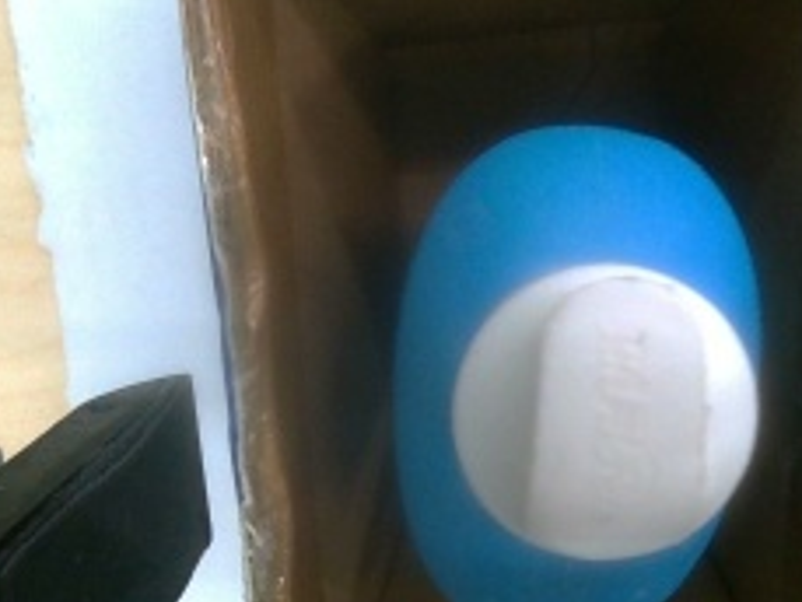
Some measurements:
Before I pick it up, is the white cap wider than 2 cm? (Y/N)

Y.

